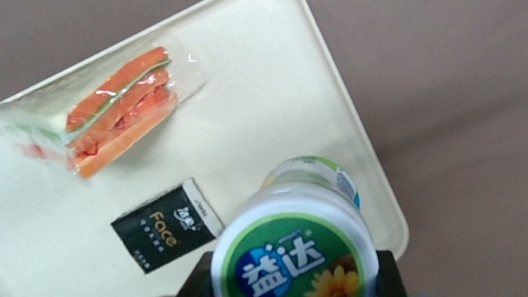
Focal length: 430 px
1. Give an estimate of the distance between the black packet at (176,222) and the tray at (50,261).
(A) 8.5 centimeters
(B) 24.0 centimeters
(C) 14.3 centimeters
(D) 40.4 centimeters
C
